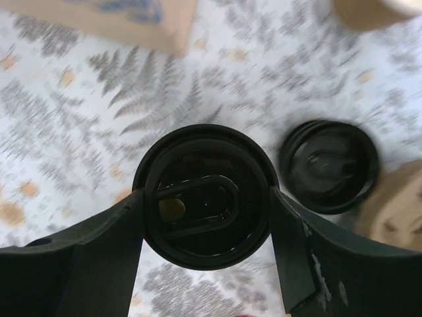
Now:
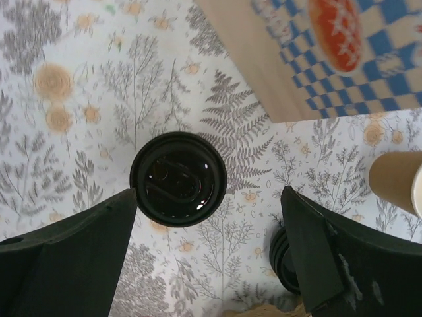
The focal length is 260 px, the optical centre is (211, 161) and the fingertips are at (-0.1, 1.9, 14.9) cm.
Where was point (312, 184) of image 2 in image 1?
[279, 83]
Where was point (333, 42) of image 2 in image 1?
out of view
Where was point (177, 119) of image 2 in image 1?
[95, 133]
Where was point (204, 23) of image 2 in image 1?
[38, 25]
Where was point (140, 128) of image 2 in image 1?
[72, 169]
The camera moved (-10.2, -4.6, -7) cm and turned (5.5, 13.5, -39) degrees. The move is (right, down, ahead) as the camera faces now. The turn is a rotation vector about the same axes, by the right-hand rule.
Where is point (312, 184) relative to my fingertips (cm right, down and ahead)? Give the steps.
In image 1: (279, 83)
Lens distortion: small
Without the rotation = (279, 83) rotated by (-5.5, -13.5, 39) degrees = (244, 147)
Shift in x = 244 - 312 = -68 px
Pixels from centre = 244 - 211 = 33 px
Depth = (focal length * move right - pixels from centre * move ahead) / shift = (260 * (-10.2) - 33 * (-7)) / (-68) = (-2652 - (-231)) / (-68) = -2421 / (-68) = 35.6 cm
Right of the camera = (x - centre x) * depth / focal length = (312 - 211) * 35.6 / 260 = 13.8 cm
Down from the camera = (y - centre y) * depth / focal length = (184 - 161) * 35.6 / 260 = 3.1 cm
Offset = (right, down, depth) - fingertips = (13.8, 3.1, 35.6) - (-0.1, 1.9, 14.9) = (13.9, 1.2, 20.7) cm
Between the fingers? no
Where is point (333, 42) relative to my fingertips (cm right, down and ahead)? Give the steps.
In image 1: out of view, so can't triangulate
Depth by eye ≈ 15.8 cm
Right of the camera ≈ 7.6 cm
Down from the camera ≈ -7.3 cm
Offset = (right, down, depth) - fingertips = (7.6, -7.3, 15.8) - (-0.1, 1.9, 14.9) = (7.7, -9.2, 0.9) cm
Between the fingers? no
